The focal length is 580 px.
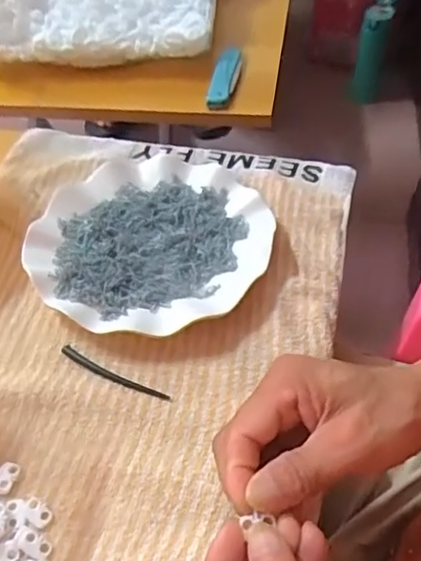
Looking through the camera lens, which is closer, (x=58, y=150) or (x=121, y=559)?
(x=121, y=559)

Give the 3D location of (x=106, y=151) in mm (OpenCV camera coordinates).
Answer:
(-98, -118, 558)

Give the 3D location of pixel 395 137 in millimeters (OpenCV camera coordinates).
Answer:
(469, -358, 1566)

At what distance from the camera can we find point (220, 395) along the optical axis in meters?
0.383

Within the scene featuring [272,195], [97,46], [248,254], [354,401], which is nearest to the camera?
[354,401]

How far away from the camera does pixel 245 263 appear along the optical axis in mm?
444

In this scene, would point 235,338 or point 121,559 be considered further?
point 235,338

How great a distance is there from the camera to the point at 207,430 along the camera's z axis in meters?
0.363

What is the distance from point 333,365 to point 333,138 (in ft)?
4.590

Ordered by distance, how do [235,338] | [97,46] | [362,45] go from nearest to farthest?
1. [235,338]
2. [97,46]
3. [362,45]

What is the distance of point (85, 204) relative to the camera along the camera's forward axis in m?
0.490

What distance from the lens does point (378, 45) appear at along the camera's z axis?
145.5 centimetres

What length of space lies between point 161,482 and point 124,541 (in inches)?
1.56

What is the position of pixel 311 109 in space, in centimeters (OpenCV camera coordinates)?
(25.6, -43.1, 156.6)

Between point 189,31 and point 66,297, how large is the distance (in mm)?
351

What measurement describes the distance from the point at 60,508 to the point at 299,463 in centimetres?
15.1

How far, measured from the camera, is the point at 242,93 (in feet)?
2.050

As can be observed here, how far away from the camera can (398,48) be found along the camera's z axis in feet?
4.887

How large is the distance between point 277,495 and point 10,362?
0.218 meters

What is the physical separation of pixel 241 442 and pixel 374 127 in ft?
4.725

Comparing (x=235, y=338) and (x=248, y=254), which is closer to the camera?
(x=235, y=338)

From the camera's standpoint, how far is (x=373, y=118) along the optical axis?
1.593m

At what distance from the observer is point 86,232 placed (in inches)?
17.93
